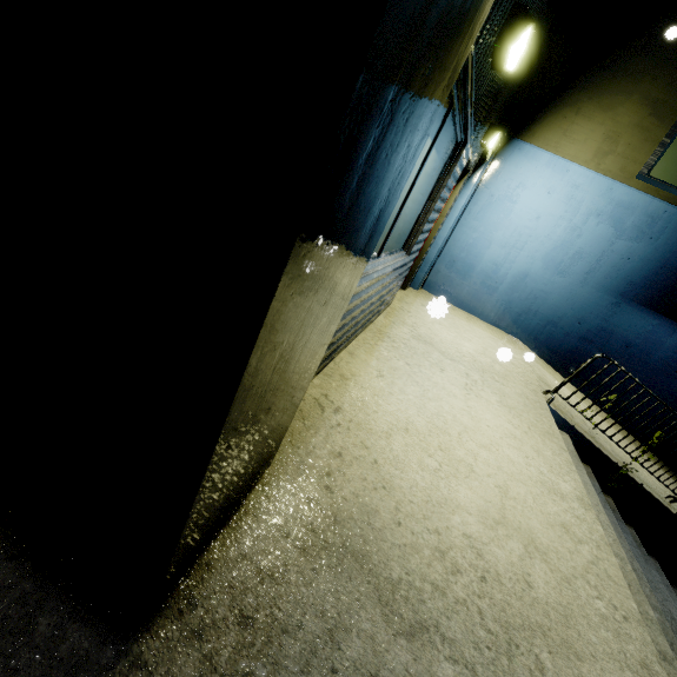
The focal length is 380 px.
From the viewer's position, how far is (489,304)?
343 inches

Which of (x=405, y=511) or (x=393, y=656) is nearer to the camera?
(x=393, y=656)

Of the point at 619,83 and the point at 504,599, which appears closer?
the point at 504,599

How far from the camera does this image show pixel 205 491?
3.97 ft

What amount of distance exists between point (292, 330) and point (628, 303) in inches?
357

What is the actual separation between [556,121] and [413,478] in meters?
7.96

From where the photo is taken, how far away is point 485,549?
7.84 feet

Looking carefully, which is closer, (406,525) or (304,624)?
(304,624)

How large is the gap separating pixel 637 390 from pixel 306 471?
888cm

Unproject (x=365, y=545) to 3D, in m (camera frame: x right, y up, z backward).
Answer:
(0.14, -1.12, -2.02)

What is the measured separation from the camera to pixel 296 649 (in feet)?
4.78

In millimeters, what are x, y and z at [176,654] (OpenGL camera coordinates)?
(-570, -1103, -1285)

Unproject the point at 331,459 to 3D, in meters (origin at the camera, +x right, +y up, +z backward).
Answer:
(-0.05, -0.81, -2.50)

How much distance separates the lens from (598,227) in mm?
7710

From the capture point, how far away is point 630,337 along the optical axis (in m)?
8.03

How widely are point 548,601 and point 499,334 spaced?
6624 millimetres

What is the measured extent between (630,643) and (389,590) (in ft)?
5.27

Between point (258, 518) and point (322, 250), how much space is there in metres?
1.48

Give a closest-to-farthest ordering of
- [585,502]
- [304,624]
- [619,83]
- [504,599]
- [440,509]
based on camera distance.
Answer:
[304,624]
[504,599]
[440,509]
[585,502]
[619,83]

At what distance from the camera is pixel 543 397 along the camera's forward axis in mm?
5685

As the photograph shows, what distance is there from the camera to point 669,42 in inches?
265

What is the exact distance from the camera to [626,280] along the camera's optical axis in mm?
7796

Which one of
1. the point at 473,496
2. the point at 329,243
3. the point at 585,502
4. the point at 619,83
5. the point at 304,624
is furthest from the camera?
the point at 619,83
